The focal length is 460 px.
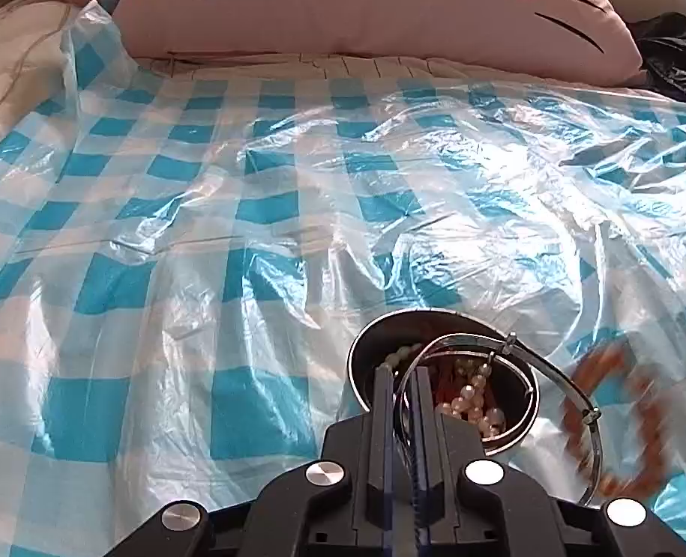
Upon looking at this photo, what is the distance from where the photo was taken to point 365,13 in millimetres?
749

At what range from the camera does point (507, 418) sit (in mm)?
222

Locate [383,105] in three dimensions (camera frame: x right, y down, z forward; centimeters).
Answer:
(5.7, -26.1, 66.0)

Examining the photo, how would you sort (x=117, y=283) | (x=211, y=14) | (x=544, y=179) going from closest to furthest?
1. (x=117, y=283)
2. (x=544, y=179)
3. (x=211, y=14)

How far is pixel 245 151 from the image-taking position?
51.4 centimetres

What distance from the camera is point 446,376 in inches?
9.79

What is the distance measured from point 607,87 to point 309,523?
1.009 m

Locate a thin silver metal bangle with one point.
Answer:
(543,366)

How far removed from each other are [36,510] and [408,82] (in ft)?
2.474

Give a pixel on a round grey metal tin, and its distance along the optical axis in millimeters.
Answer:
[396, 322], 251 millimeters

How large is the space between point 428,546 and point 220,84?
76.7 cm

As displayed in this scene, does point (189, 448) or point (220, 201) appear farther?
point (220, 201)

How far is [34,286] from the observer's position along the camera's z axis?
280 millimetres

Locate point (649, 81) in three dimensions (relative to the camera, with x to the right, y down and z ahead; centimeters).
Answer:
(67.1, -44.0, 79.3)

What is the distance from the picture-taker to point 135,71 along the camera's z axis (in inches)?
25.71

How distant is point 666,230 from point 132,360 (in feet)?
1.624

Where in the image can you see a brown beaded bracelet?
(603,367)

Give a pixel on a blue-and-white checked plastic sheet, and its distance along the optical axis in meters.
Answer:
(172, 228), 0.365 meters

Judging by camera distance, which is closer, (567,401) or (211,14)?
(567,401)

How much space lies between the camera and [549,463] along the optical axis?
0.722 feet

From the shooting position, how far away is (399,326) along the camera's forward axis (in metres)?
0.253
